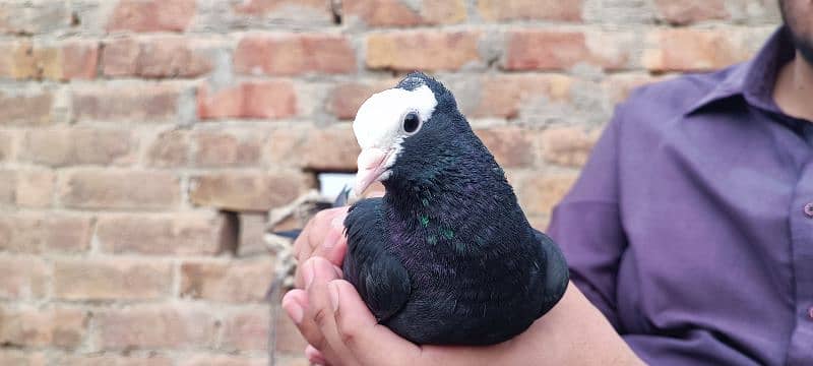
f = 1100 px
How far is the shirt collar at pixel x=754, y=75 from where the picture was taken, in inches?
Measured from the camera, the shirt collar at pixel x=754, y=75 is 56.7in away.
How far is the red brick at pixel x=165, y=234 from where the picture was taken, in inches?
Measured from the camera, the red brick at pixel x=165, y=234 is 64.8in away.
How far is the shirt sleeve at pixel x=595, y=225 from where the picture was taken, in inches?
Measured from the camera, the shirt sleeve at pixel x=595, y=225 is 58.1in away.
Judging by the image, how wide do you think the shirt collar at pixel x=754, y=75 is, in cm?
The estimated width of the shirt collar at pixel x=754, y=75 is 8.1cm.
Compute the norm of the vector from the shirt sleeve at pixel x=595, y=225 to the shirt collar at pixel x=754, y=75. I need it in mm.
The shirt collar at pixel x=754, y=75 lies at a distance from the shirt sleeve at pixel x=595, y=225 of about 285mm.
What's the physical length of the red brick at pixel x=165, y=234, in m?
Measured along its longest side, the red brick at pixel x=165, y=234 is about 0.204m.
